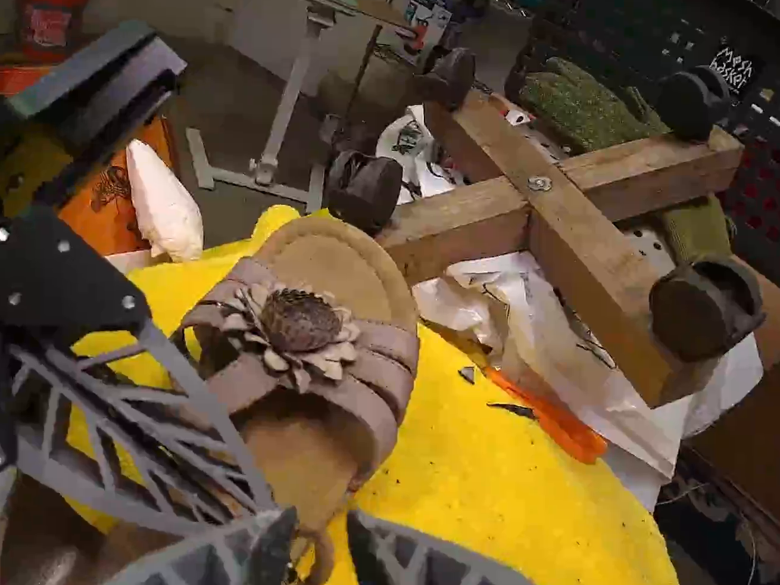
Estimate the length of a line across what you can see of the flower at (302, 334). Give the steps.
Real span ≈ 4.9 cm
Edge pixels: (239, 290), (343, 363)
Span in the image = √((343 - 239)² + (363 - 290)²) = 127 px
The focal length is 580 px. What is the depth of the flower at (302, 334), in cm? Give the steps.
Distance = focal length · real span / span in the image = 580 · 4.9 / 127 = 22.4 cm
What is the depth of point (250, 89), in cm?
299.0
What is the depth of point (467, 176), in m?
0.463
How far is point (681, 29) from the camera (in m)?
0.565
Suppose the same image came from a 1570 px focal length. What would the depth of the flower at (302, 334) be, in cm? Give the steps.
Distance = focal length · real span / span in the image = 1570 · 4.9 / 127 = 60.6 cm
